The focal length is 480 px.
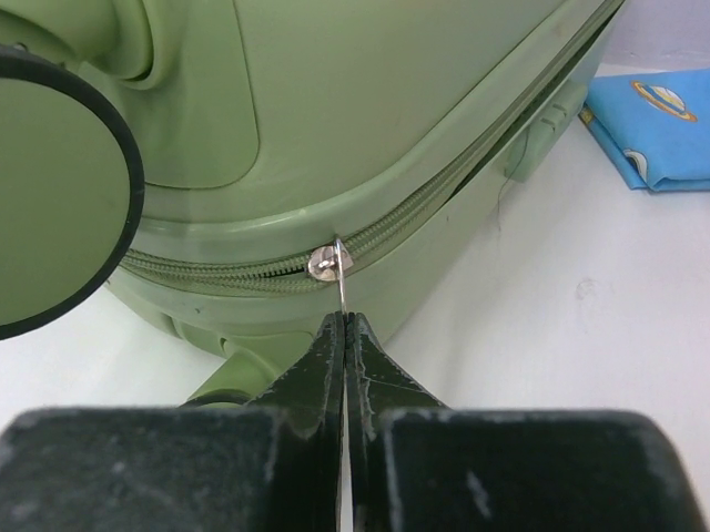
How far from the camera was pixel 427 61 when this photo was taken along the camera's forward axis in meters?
0.14

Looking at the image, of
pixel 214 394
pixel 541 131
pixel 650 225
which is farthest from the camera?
pixel 650 225

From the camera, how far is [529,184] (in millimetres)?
354

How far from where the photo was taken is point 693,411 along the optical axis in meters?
0.23

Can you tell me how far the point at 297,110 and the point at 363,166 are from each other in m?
0.03

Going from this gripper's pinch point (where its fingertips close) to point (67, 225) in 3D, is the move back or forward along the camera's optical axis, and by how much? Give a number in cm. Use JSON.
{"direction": "back", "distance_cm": 5.1}

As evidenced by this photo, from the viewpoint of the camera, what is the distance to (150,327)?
27.8 centimetres

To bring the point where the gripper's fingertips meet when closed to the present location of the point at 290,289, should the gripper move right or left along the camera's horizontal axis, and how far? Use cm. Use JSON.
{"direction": "left", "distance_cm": 1.9}

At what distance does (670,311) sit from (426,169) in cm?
20.3

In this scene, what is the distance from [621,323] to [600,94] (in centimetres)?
22.0

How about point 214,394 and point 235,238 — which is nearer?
point 235,238

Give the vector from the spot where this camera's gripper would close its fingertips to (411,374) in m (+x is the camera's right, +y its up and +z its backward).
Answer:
(0.032, -0.040, -0.104)

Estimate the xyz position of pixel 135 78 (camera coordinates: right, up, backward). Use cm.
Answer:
(-5.1, 4.3, -11.0)

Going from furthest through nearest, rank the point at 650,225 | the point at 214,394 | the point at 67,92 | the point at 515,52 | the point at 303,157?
the point at 650,225
the point at 214,394
the point at 515,52
the point at 303,157
the point at 67,92

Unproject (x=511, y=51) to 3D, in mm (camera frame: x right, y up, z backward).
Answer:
(57, 78, -173)

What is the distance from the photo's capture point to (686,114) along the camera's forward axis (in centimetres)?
38.1

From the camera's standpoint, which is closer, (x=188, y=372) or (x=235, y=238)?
(x=235, y=238)

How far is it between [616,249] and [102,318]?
1.055 ft

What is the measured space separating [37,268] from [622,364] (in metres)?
0.26

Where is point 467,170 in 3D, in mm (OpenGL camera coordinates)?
(43, 37, -184)

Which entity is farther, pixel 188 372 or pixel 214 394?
pixel 188 372

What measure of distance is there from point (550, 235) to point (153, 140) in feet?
0.88

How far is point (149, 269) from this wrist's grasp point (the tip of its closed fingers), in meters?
0.07

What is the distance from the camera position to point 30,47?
8.9 centimetres

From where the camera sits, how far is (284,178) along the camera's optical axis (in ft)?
0.43

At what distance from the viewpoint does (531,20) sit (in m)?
0.18

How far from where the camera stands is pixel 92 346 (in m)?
0.27
